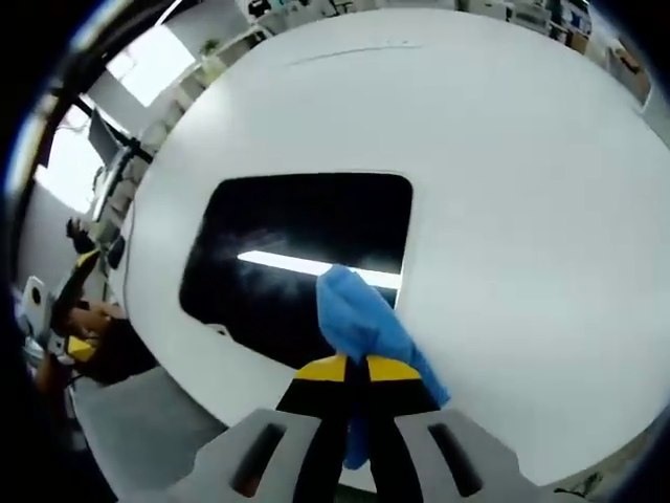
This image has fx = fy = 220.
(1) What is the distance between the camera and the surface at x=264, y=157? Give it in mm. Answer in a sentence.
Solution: Looking through the camera, the surface at x=264, y=157 is about 225 millimeters away.
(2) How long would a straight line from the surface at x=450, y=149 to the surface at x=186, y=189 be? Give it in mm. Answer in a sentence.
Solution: The 3D distance between the surface at x=450, y=149 and the surface at x=186, y=189 comes to 362 millimeters.
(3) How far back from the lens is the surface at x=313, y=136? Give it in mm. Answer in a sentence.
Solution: Seen from the camera, the surface at x=313, y=136 lies at a depth of 212 millimeters.
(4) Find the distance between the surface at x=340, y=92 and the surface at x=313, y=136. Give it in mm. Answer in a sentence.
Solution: The real-world distance between the surface at x=340, y=92 and the surface at x=313, y=136 is approximately 91 millimeters.
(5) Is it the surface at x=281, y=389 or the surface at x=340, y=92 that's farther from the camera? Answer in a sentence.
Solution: Measured from the camera, the farther of the surface at x=281, y=389 and the surface at x=340, y=92 is the surface at x=340, y=92.
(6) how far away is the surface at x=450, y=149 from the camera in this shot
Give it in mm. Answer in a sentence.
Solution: Judging by eye, the surface at x=450, y=149 is 161 millimeters from the camera.
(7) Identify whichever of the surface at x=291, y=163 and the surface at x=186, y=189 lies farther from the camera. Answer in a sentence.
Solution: Ranking the surface at x=291, y=163 and the surface at x=186, y=189 by depth, the farther comes out as the surface at x=186, y=189.
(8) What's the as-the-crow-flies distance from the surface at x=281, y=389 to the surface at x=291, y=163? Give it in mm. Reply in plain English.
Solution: Straight-line distance, the surface at x=281, y=389 to the surface at x=291, y=163: 207 millimeters.
